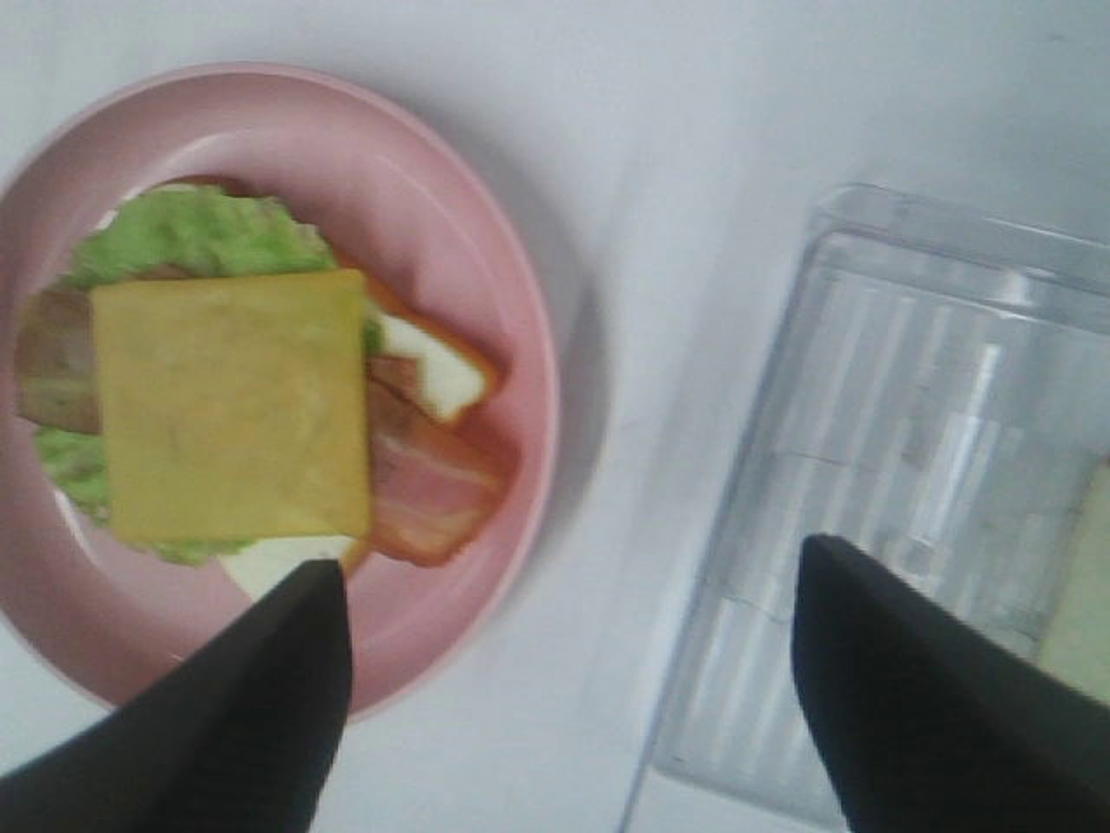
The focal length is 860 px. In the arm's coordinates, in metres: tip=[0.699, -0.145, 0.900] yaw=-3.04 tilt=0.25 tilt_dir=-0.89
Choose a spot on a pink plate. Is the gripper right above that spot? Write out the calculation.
Pink plate: pixel (113, 615)
Spot straight below the gripper: (611, 402)
Gap right in the picture: about -0.167 m
Gap up in the picture: about -0.076 m
Picture right, in the arm's axes = (cos(yaw), sin(yaw)) = (cos(-3.04), sin(-3.04)) = (-0.995, -0.101)
Picture up, in the arm's axes = (-sin(yaw), cos(yaw)) = (0.101, -0.995)
Move = gap right * picture right + gap up * picture up = -0.167 * (-0.995, -0.101) + (-0.076) * (0.101, -0.995) = (0.158, 0.092) m
New position = tip + move = (0.699, -0.145) + (0.158, 0.092) = (0.857, -0.053) m
Length of the move = sqrt(0.158^2 + 0.092^2) = 0.183 m
Lined up (within 0.02 m)? 0.183 >= 0.02, so no
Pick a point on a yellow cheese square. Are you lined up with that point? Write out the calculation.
Yellow cheese square: pixel (229, 377)
Spot straight below the gripper: (611, 402)
Gap right in the picture: about -0.111 m
Gap up in the picture: about 0.010 m
Picture right, in the arm's axes = (cos(yaw), sin(yaw)) = (cos(-3.04), sin(-3.04)) = (-0.995, -0.101)
Picture up, in the arm's axes = (-sin(yaw), cos(yaw)) = (0.101, -0.995)
Move = gap right * picture right + gap up * picture up = -0.111 * (-0.995, -0.101) + 0.010 * (0.101, -0.995) = (0.111, 0.001) m
New position = tip + move = (0.699, -0.145) + (0.111, 0.001) = (0.810, -0.144) m
Length of the move = sqrt(0.111^2 + 0.001^2) = 0.111 m
Lined up (within 0.02 m)? 0.111 >= 0.02, so no
